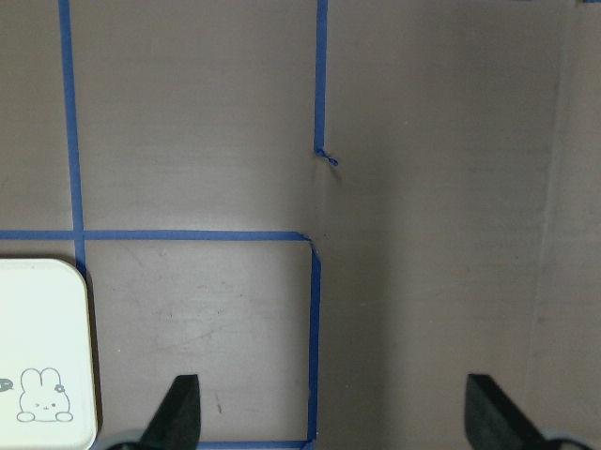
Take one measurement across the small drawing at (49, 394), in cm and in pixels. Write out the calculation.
Actual size ≈ 4.7 cm
Opposite edges: (22, 394), (66, 394)
Size in pixels = 66 - 22 = 44 px
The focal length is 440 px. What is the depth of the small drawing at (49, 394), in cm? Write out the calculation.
Distance from the camera = focal length × actual size / size in pixels = 440 × 4.7 / 44 = 47.0 cm
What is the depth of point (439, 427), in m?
0.491
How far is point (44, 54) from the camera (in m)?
0.410
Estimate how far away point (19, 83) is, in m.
0.414
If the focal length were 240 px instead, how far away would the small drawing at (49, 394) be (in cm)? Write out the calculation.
Distance from the camera = focal length × actual size / size in pixels = 240 × 4.7 / 44 = 25.6 cm
